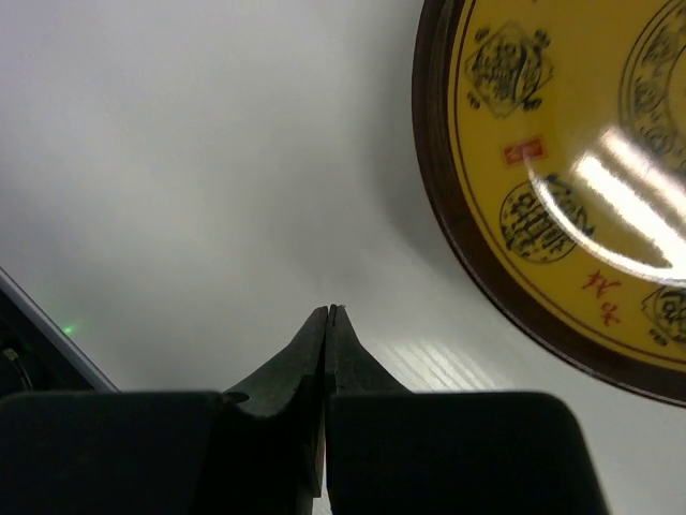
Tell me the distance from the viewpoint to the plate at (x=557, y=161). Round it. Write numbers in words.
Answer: Fourteen centimetres.
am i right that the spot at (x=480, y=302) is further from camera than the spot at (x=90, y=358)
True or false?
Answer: False.
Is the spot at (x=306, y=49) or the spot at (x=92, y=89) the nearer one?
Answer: The spot at (x=306, y=49).
